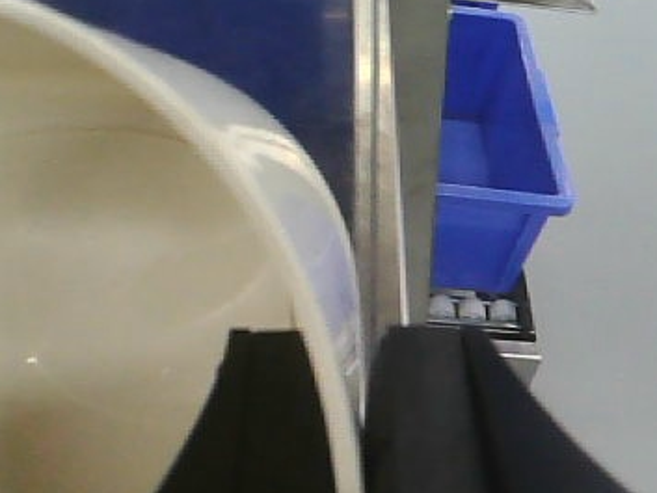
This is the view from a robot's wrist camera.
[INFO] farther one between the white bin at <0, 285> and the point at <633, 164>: the point at <633, 164>
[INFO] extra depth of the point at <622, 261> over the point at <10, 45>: 53 inches
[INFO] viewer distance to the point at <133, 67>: 4 inches
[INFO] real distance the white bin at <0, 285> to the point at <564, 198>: 35 inches
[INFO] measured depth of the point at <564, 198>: 39 inches
